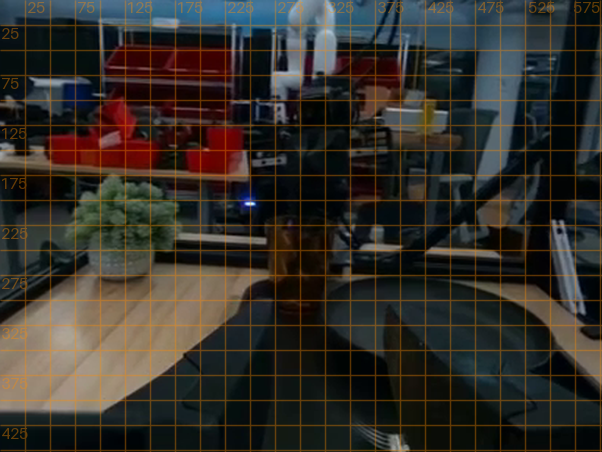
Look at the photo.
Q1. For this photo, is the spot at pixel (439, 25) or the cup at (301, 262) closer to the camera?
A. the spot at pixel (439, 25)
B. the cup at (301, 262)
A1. B

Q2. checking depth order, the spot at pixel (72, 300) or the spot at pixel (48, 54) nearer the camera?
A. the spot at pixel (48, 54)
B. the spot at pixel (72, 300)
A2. B

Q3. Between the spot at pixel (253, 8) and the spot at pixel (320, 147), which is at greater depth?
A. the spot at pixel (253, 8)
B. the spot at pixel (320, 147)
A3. A

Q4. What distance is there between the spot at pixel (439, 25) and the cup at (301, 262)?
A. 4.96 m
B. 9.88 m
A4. A

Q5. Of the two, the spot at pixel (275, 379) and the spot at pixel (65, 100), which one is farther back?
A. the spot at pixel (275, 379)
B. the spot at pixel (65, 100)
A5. B

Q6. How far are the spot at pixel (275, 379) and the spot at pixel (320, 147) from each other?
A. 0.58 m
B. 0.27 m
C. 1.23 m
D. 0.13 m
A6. B

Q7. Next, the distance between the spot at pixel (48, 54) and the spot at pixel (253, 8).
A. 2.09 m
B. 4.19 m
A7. A

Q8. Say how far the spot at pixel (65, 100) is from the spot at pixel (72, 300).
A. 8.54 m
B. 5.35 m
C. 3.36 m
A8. C

